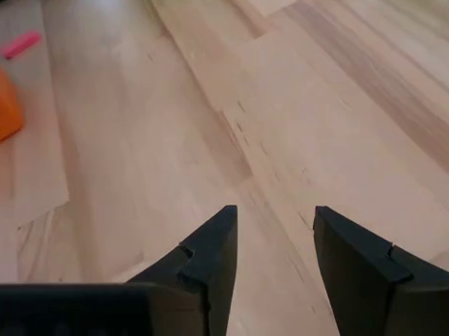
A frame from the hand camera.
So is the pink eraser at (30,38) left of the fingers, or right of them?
left

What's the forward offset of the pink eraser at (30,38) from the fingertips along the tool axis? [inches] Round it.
13

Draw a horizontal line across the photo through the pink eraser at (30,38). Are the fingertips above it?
no

